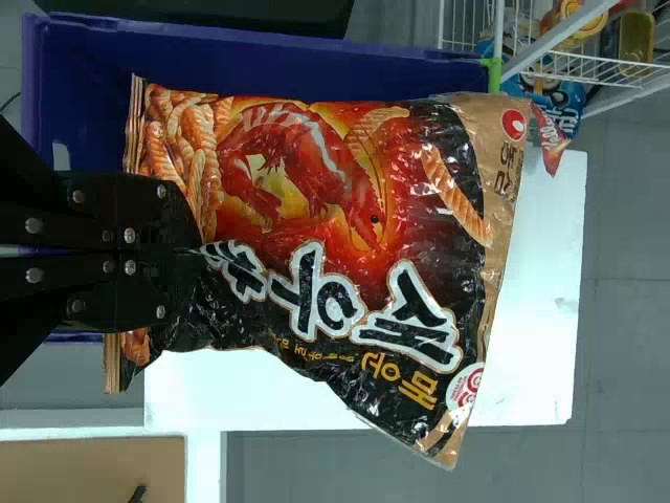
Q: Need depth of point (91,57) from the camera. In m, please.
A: 0.136 m
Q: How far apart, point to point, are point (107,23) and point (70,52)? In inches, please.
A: 0.8 in
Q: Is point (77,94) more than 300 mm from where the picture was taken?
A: no
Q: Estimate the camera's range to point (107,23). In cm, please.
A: 12.0 cm
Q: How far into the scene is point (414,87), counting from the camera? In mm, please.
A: 150 mm
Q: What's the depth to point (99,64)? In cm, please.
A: 14.0 cm
